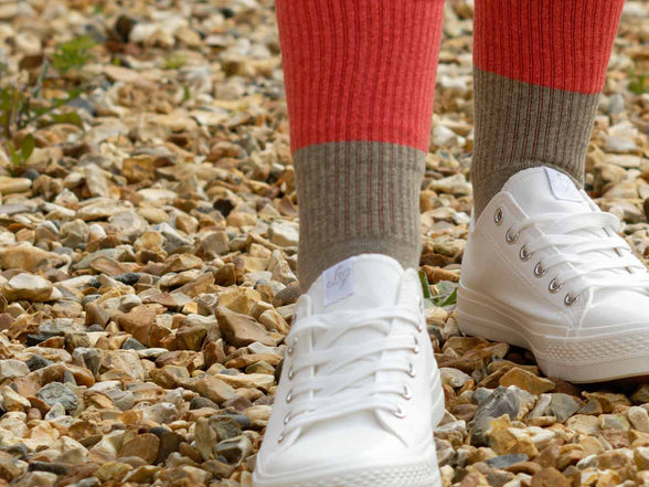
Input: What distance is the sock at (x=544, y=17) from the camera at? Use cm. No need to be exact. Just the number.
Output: 121
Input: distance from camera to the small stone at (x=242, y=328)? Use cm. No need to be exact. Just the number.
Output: 127
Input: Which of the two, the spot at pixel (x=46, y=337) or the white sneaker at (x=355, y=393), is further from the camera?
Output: spot at pixel (x=46, y=337)
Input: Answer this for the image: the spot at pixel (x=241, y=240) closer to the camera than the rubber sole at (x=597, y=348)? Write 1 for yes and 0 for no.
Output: 0
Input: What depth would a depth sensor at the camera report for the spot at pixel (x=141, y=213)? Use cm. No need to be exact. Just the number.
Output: 152
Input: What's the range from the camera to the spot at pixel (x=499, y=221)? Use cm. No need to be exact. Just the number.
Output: 123
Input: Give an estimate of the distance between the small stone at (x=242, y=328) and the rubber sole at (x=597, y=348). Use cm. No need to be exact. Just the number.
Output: 24
